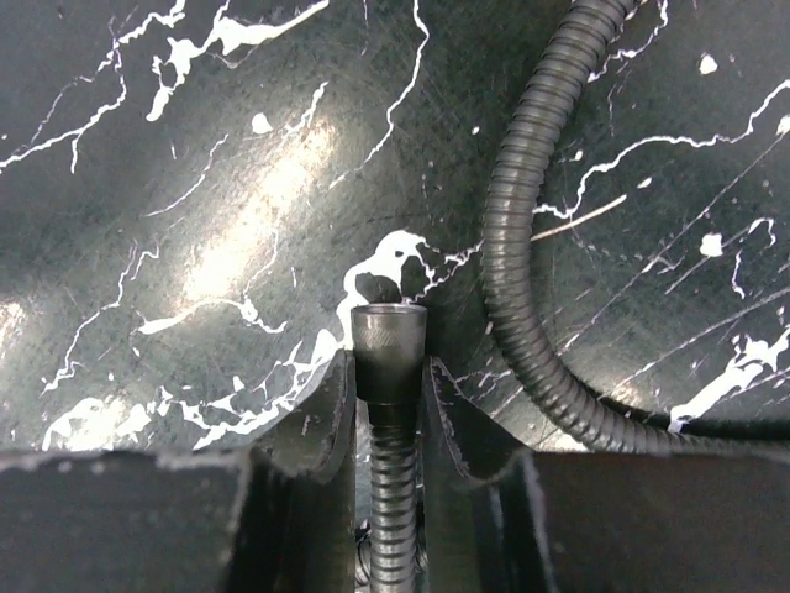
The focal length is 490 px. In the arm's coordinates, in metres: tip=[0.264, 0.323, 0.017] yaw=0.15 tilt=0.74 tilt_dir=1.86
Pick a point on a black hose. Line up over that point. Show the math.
Black hose: pixel (590, 24)
Spot straight below the gripper: (394, 364)
Gap right in the image ≈ 0.052 m
Gap up in the image ≈ 0.092 m
Image right, in the arm's axes = (cos(yaw), sin(yaw)) = (cos(0.15), sin(0.15)) = (0.989, 0.149)
Image up, in the arm's axes = (-sin(yaw), cos(yaw)) = (-0.149, 0.989)
Move = gap right × image right + gap up × image up = 0.052 × (0.989, 0.149) + 0.092 × (-0.149, 0.989) = (0.038, 0.099) m
Target = tip + move = (0.264, 0.323) + (0.038, 0.099) = (0.302, 0.422) m
Distance to move = √(0.038² + 0.099²) = 0.106 m
Lined up to begin with (within 0.02 m)? 0.106 ≥ 0.02, so no
